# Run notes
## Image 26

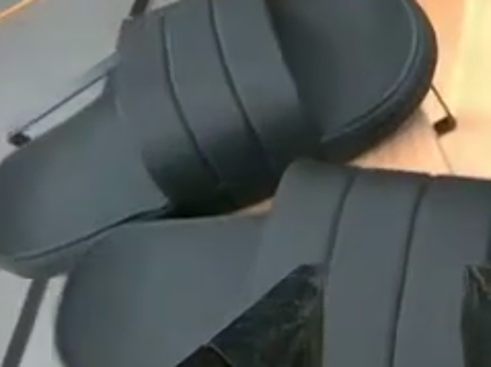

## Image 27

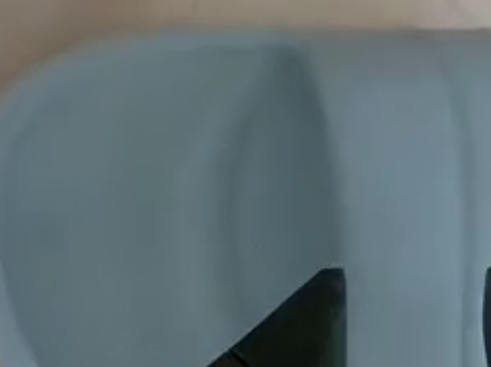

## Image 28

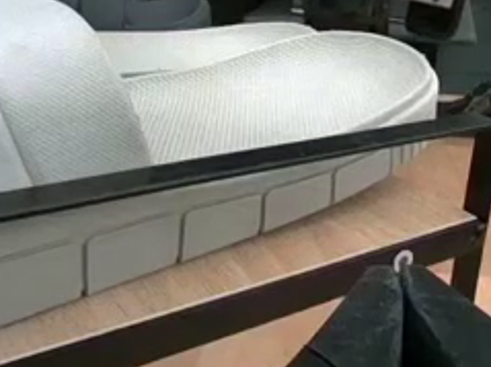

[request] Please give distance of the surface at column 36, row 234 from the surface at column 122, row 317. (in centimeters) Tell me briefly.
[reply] 2.8 cm or so.
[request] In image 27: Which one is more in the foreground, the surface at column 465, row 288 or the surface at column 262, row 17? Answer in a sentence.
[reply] The surface at column 465, row 288 is nearer the lens.
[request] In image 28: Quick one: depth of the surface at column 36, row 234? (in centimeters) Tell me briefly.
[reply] About 14.5 cm.
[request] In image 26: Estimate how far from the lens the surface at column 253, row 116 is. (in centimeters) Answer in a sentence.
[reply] That's 24.0 cm.
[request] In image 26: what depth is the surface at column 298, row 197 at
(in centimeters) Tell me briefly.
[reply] About 21.0 cm from the camera.
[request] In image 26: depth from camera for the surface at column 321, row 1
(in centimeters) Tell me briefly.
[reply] Roughly 26.2 cm from the viewpoint.
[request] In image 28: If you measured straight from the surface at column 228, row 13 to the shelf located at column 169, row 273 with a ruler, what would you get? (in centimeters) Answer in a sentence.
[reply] It's about 94.9 cm.
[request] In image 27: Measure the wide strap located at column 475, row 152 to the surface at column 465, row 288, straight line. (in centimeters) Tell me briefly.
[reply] Around 2.6 cm.
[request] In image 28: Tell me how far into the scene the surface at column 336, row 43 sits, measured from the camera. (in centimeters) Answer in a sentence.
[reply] It's 25.2 cm away.
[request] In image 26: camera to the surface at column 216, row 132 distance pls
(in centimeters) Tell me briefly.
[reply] Looks like 24.2 cm.
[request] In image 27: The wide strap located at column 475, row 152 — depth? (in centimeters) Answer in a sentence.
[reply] That's 11.9 cm.
